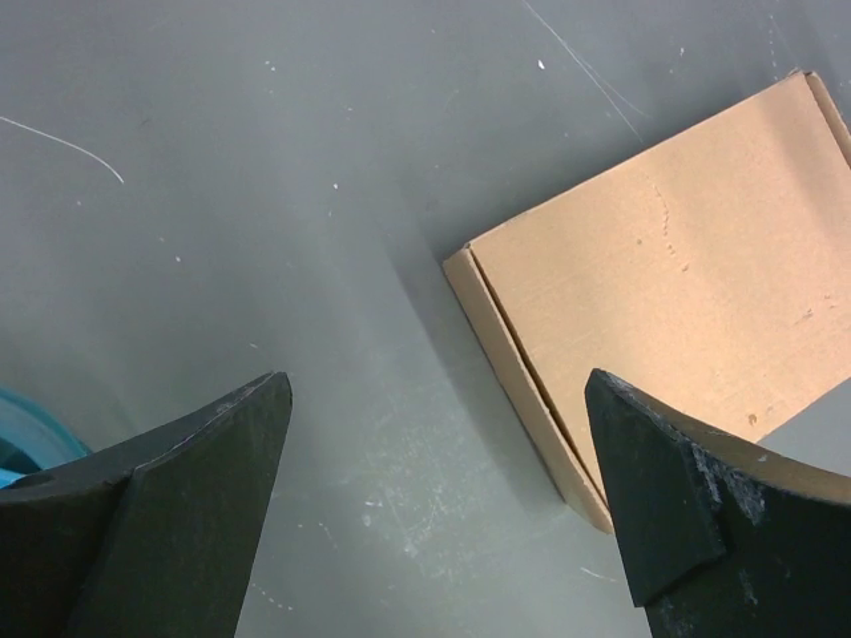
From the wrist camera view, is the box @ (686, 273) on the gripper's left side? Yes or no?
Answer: no
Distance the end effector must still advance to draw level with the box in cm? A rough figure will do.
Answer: 14 centimetres
